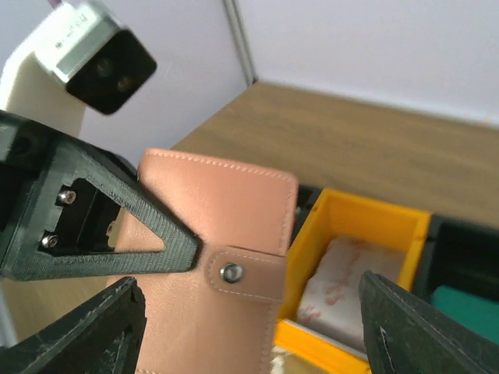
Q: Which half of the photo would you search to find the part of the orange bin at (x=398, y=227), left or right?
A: Right.
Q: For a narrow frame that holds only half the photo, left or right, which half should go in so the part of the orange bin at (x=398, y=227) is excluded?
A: Left.
